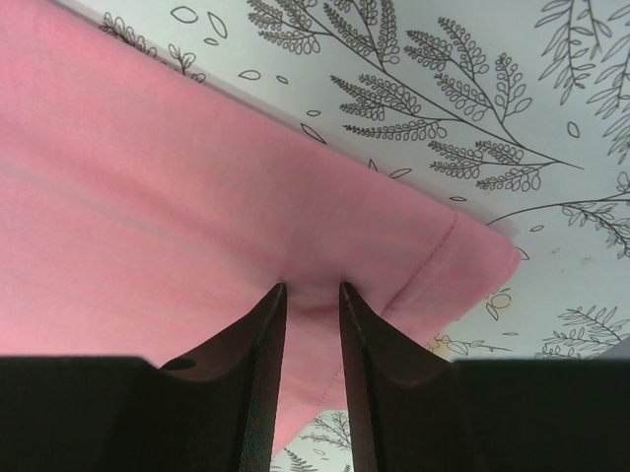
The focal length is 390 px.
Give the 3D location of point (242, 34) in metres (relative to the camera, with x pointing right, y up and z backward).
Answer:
(-0.019, 0.053, -0.101)

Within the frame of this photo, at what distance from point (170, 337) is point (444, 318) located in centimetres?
12.2

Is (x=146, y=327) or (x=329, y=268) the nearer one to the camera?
(x=329, y=268)

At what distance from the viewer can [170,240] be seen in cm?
14.6

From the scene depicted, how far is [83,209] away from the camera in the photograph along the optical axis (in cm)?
14.2

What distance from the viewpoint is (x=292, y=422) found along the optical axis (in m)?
0.209

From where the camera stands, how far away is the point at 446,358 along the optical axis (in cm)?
17.1

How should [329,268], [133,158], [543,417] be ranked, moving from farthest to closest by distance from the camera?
1. [329,268]
2. [133,158]
3. [543,417]

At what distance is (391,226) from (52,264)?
13.8cm

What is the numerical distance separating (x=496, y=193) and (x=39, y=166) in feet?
0.500

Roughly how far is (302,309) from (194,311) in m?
0.047

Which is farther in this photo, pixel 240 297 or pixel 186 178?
pixel 240 297

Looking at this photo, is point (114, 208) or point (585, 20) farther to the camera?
point (114, 208)

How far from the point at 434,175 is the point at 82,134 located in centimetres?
11.2

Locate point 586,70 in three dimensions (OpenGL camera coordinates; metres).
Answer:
(0.070, 0.043, -0.100)

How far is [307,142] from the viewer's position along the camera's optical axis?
0.118 meters

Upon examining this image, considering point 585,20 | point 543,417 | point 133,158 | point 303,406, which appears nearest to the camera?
point 543,417

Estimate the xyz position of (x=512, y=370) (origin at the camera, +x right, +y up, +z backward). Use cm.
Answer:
(1.7, -1.2, -3.3)

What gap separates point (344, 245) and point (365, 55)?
6.4 centimetres

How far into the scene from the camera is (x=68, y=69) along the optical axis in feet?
0.359

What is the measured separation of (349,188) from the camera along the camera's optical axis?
127 millimetres

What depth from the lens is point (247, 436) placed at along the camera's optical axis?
70mm

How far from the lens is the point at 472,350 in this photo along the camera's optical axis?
0.546ft
